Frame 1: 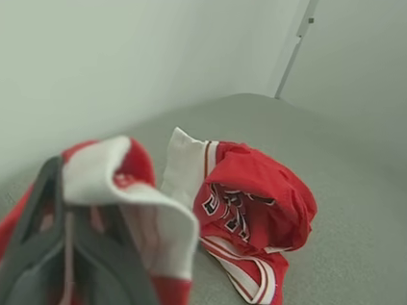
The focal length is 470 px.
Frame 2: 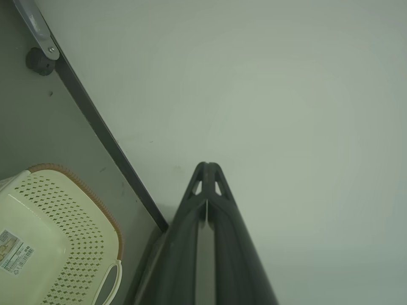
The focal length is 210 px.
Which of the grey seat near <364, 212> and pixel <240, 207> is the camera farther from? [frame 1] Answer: The grey seat near <364, 212>, by depth.
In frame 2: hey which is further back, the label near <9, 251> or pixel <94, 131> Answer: Pixel <94, 131>, by depth.
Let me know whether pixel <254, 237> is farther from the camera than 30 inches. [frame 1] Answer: no
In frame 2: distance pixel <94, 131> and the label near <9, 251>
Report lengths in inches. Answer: Roughly 15.8 inches in a straight line.
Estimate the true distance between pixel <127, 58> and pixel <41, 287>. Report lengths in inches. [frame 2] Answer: roughly 23.5 inches
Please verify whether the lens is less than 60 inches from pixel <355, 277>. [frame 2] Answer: yes
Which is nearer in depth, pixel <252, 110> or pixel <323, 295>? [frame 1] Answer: Pixel <323, 295> is in front.
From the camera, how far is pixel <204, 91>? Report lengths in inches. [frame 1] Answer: The depth is 54.8 inches.
